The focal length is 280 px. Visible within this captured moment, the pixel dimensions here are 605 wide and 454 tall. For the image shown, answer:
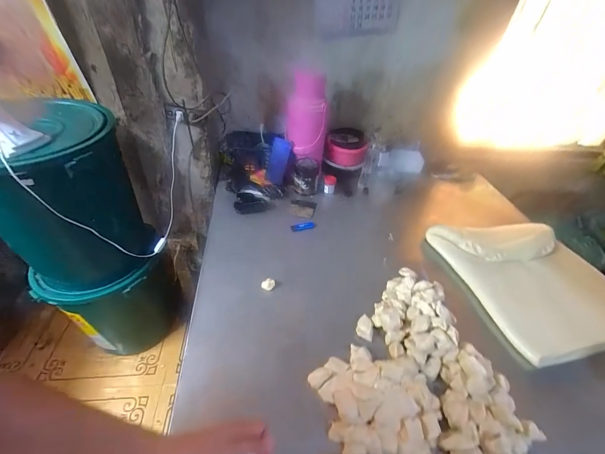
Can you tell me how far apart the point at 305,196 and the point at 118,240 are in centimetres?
67.7

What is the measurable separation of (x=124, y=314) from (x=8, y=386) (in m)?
1.059

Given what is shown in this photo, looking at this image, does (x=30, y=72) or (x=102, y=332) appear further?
(x=102, y=332)

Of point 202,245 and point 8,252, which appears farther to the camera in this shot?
point 8,252

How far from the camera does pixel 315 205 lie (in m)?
1.008

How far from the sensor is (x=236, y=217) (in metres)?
0.971

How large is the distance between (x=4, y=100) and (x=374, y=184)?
1222mm

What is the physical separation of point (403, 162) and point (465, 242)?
55.7cm

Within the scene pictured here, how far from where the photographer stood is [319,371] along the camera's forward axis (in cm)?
56.6

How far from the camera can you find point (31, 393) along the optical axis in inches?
13.32

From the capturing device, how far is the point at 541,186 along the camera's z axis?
1.533 meters

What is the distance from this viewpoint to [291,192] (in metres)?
1.080

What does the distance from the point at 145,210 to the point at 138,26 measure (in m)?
0.628

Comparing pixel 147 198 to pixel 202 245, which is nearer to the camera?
pixel 147 198

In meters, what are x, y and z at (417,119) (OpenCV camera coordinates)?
(0.494, -0.465, 1.200)

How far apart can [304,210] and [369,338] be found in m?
0.490

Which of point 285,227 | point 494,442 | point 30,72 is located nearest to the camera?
point 494,442

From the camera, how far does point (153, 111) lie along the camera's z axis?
89.4 cm

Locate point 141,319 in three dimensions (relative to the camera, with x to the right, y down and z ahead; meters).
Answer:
(-0.752, 0.432, 1.303)

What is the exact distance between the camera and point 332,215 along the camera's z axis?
38.78 inches

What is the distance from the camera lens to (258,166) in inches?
46.86

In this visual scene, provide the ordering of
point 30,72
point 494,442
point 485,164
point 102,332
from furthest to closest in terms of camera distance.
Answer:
1. point 485,164
2. point 102,332
3. point 30,72
4. point 494,442

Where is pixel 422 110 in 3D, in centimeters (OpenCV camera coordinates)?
(50.5, -48.9, 116.8)
